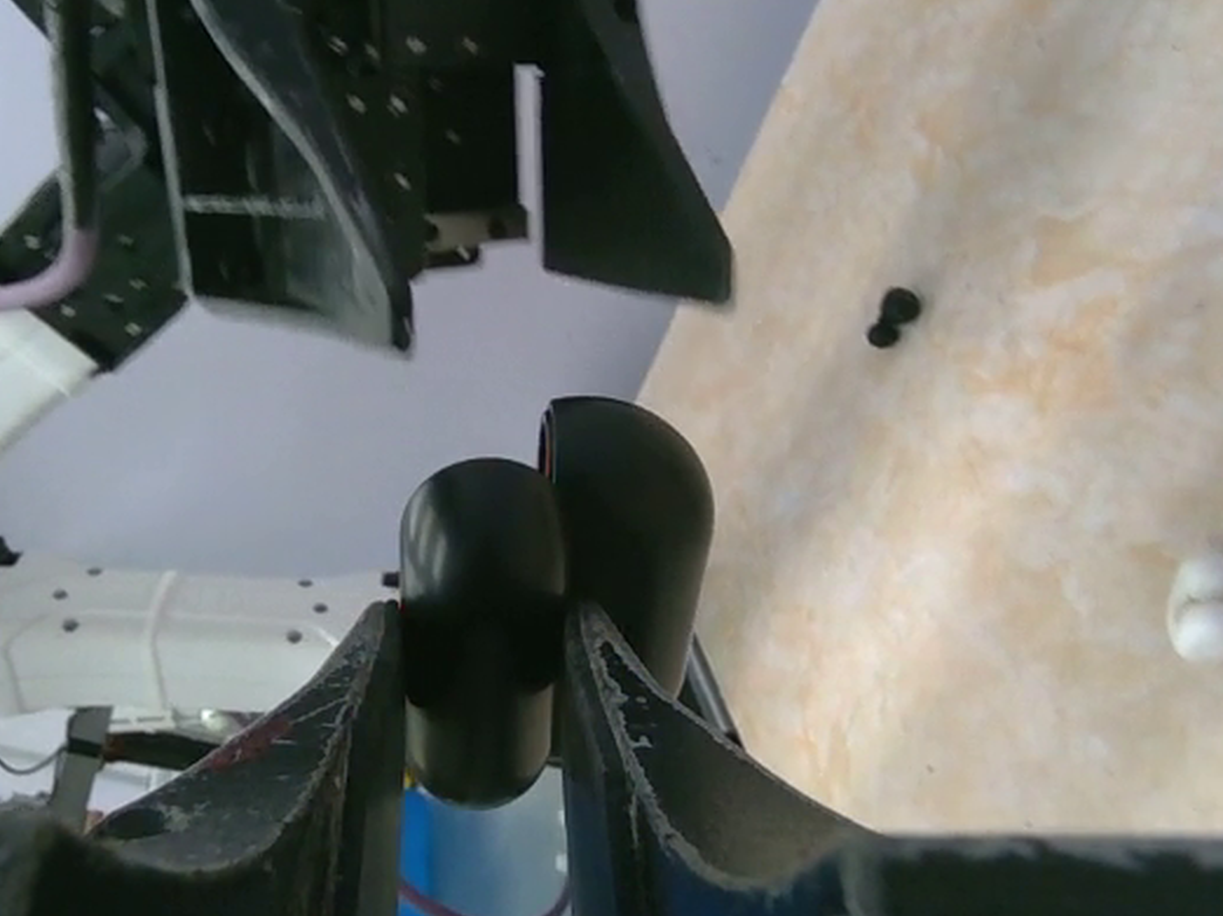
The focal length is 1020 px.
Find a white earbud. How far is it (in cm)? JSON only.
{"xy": [1210, 626], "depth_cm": 24.7}
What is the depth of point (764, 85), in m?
0.674
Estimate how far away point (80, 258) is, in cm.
32.1
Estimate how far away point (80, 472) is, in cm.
75.8
